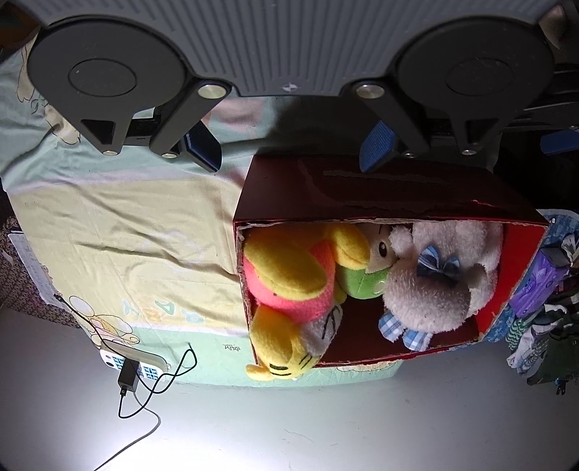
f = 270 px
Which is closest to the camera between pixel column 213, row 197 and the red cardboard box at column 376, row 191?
the red cardboard box at column 376, row 191
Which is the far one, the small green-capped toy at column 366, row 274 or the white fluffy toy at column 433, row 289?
the small green-capped toy
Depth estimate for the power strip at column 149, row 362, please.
around 20.0 inches
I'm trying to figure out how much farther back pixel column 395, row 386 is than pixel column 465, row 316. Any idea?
around 15.8 inches
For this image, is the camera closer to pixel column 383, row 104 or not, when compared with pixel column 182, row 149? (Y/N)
Y
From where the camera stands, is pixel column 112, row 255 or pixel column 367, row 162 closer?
pixel column 367, row 162
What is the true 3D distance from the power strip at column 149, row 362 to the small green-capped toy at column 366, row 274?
around 21.2 inches
